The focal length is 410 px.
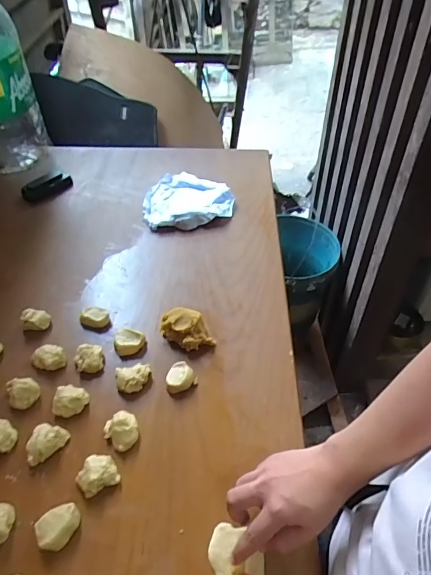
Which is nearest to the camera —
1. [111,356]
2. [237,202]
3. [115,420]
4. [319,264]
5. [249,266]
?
[115,420]

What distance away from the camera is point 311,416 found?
130.7cm

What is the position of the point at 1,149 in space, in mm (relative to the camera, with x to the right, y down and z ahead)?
(-504, -324, 957)

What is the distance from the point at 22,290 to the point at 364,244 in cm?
87.5

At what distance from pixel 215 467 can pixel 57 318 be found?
357 millimetres

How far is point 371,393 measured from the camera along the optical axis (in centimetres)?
140.2

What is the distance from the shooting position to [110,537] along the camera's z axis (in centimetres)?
47.4

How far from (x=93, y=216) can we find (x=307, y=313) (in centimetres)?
77.3

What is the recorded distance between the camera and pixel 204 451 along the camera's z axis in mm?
532

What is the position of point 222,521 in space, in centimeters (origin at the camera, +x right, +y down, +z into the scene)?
(0.8, 27.9, 48.6)

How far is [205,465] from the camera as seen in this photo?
1.711 feet

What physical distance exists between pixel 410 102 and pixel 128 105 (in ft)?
2.830

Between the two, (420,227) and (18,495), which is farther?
(420,227)

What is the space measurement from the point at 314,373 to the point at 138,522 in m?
0.965

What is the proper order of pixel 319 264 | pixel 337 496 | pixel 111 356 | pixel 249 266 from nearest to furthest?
pixel 337 496 → pixel 111 356 → pixel 249 266 → pixel 319 264

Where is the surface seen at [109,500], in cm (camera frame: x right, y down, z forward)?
(-13.0, 26.1, 49.9)

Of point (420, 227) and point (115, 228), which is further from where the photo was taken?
point (420, 227)

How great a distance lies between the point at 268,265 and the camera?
0.768 metres

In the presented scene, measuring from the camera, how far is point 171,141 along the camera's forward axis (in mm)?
1561

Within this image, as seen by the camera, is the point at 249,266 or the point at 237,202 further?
the point at 237,202

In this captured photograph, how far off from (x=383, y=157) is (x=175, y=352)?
2.306 ft

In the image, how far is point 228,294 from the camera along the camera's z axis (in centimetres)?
71.8

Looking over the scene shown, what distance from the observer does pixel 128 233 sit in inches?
31.99
